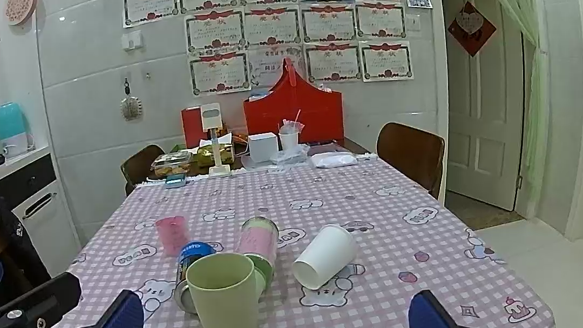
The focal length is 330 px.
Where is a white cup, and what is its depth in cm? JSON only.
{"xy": [331, 249], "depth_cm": 48.6}
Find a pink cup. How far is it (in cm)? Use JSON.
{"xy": [172, 227], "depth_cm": 59.5}
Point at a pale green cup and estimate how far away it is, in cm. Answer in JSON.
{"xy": [229, 307], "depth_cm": 34.9}
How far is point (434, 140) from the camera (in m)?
1.012
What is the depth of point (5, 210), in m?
0.945
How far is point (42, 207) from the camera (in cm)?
138.6
